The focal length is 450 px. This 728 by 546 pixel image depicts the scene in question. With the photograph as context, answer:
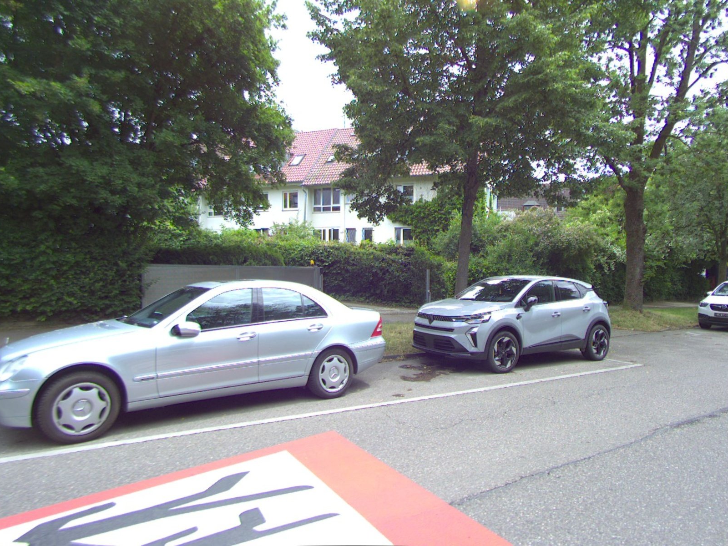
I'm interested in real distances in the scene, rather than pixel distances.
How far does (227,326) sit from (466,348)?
157 inches

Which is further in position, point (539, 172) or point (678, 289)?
point (678, 289)

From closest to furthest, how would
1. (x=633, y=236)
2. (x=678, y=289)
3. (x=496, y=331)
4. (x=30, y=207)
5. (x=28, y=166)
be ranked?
(x=496, y=331), (x=28, y=166), (x=30, y=207), (x=633, y=236), (x=678, y=289)

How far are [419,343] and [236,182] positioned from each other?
19.2 ft

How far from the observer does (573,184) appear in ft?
35.5

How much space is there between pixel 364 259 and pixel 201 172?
6.45 meters

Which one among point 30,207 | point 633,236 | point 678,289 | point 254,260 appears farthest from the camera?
point 678,289

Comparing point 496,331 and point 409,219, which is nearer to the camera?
point 496,331

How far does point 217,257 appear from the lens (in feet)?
39.7

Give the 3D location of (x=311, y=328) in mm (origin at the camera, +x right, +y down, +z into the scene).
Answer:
(-633, 644, 5355)

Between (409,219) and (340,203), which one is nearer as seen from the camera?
(409,219)

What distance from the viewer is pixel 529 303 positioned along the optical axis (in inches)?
308

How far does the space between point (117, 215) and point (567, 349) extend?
10.3 m

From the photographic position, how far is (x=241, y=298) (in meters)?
5.19

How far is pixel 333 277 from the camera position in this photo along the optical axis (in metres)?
16.9

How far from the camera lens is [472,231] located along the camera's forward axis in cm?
2065

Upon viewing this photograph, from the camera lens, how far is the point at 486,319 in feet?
23.6

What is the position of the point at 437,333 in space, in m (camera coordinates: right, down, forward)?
(1.23, 0.98, 7.50)

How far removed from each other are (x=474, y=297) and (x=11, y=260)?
917cm

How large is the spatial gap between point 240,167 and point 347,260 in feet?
23.5

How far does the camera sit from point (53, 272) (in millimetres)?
9388

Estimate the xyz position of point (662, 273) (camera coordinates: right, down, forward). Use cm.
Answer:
(1674, 1, 2547)

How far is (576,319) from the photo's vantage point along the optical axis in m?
8.43
